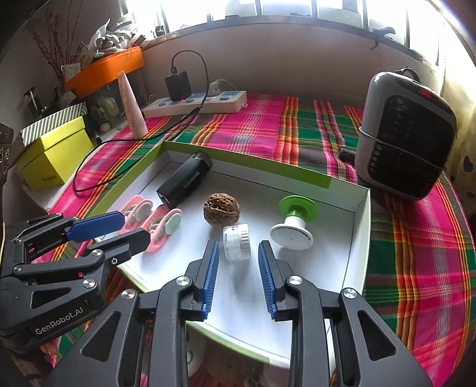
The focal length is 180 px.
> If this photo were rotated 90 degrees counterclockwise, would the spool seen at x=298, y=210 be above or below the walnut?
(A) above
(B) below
A
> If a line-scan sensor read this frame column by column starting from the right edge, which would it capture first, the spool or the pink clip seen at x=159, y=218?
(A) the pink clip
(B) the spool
B
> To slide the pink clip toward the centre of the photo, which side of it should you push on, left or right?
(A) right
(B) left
B
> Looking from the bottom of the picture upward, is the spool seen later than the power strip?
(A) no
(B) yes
A
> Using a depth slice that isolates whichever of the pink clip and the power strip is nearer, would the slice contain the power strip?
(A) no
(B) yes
A
